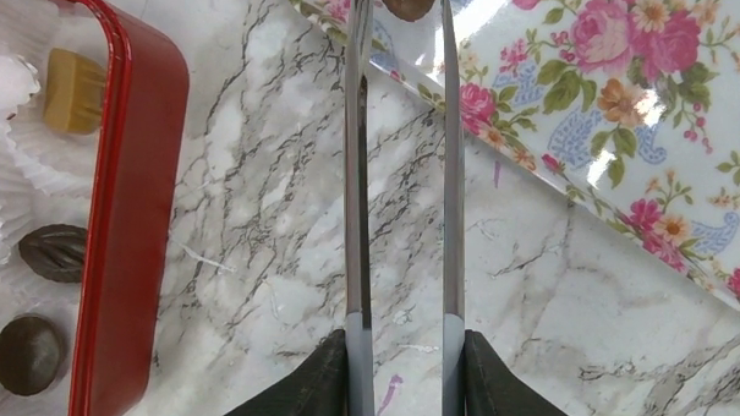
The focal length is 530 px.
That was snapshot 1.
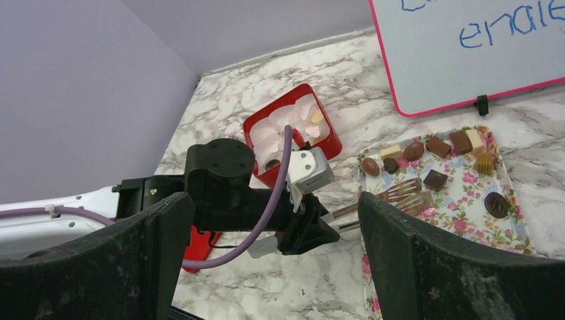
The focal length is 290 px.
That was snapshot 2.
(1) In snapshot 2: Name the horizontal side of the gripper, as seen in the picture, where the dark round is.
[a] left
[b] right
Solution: b
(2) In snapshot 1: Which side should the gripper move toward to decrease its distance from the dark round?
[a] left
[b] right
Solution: a
